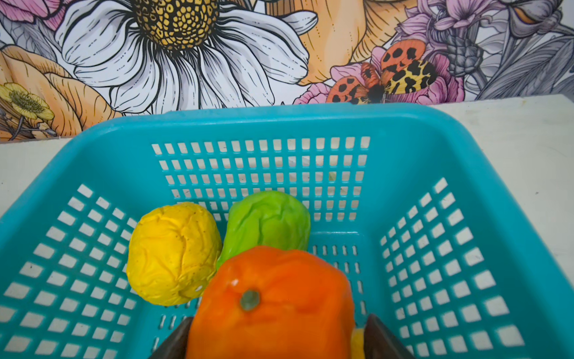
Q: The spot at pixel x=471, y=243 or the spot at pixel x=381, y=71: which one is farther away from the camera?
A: The spot at pixel x=381, y=71 is deeper.
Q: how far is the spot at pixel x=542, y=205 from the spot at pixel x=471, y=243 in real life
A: I get 19.3 centimetres.
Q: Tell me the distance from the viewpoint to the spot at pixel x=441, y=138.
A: It's roughly 14.3 centimetres from the lens.
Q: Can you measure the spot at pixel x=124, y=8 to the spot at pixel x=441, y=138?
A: 34.6 centimetres
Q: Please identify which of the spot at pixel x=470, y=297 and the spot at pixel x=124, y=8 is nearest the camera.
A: The spot at pixel x=470, y=297.
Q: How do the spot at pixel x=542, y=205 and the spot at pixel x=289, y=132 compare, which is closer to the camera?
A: That would be the spot at pixel x=289, y=132.
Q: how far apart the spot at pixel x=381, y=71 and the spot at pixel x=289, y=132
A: It comes to 23.9 centimetres.
